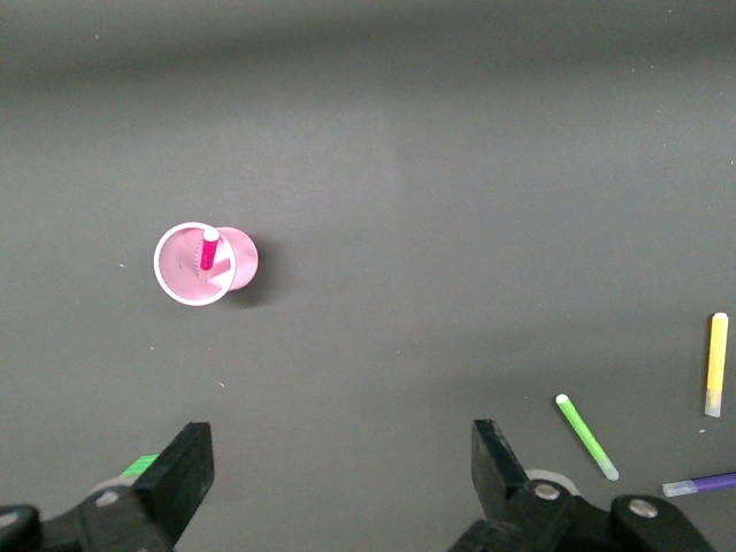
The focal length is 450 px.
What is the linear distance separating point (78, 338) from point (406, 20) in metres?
0.587

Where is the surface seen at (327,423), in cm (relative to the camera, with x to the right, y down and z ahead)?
(-5.9, 19.0, 59.1)

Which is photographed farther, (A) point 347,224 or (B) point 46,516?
(B) point 46,516

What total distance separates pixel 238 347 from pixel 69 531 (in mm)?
498

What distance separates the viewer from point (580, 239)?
0.548m

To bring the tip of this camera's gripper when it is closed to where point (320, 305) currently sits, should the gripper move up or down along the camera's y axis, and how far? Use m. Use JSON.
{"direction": "up", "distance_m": 0.031}

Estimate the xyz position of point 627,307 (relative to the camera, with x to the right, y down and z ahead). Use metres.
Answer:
(0.320, 0.033, 0.554)

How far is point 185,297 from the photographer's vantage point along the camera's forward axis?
496 millimetres

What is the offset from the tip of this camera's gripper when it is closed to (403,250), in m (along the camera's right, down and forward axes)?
(0.050, -0.101, 0.396)

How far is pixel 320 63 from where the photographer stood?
54.0 cm

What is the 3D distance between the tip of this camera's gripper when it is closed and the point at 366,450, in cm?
45.9

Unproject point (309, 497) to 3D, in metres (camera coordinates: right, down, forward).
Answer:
(-0.084, 0.295, 0.604)

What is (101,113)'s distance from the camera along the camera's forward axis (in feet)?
1.832

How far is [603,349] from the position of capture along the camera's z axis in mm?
562

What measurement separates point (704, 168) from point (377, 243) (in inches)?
15.87

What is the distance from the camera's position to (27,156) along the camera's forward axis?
569mm

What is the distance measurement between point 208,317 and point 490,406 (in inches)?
15.17

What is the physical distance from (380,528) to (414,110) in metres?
0.550

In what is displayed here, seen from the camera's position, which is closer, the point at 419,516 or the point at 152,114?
the point at 152,114

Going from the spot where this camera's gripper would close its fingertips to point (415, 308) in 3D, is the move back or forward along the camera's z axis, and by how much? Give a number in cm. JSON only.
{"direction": "forward", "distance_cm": 40.4}

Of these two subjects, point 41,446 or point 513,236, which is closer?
point 513,236

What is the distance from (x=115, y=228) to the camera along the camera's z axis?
0.574 m

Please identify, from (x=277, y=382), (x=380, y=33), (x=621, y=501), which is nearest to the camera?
(x=621, y=501)

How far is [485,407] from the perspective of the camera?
0.578 m

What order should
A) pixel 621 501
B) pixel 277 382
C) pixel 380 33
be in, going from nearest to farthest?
pixel 621 501
pixel 380 33
pixel 277 382

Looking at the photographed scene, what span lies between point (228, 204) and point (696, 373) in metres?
0.630

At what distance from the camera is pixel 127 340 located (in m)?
0.591
